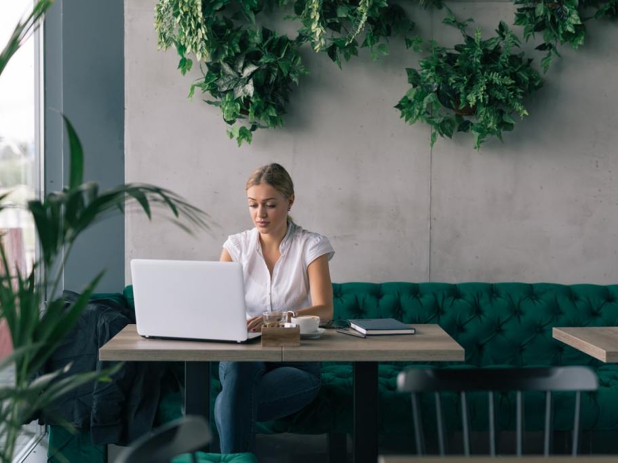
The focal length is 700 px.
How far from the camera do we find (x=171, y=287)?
6.80 ft

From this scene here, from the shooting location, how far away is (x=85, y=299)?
1356 millimetres

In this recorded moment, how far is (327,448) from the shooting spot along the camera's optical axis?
3.11m

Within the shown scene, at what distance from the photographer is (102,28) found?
3.42 m

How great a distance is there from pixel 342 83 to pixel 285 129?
360mm

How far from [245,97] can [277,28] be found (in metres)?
0.40

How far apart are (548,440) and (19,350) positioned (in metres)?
1.06

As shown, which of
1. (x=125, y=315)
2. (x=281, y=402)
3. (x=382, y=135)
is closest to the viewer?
(x=281, y=402)

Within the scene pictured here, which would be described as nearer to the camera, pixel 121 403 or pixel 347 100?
pixel 121 403

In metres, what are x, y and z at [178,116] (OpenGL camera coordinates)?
(-0.64, 0.56, -3.44)

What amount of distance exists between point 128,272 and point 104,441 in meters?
1.03

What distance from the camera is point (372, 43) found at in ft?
10.9

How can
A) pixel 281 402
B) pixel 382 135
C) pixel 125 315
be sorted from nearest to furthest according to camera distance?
pixel 281 402, pixel 125 315, pixel 382 135

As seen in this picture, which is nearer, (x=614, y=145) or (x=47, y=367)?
(x=47, y=367)

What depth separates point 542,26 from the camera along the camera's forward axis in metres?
3.37

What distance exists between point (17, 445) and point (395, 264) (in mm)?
1944

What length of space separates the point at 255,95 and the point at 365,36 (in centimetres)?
61

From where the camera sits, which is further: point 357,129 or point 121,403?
point 357,129

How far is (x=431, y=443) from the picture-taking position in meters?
3.20

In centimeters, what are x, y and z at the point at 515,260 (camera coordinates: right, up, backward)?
(104, -15, -354)

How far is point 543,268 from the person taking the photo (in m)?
3.54

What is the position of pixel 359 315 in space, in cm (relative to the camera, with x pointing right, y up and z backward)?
(23, -39, -324)

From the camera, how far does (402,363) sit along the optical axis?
3.17 m
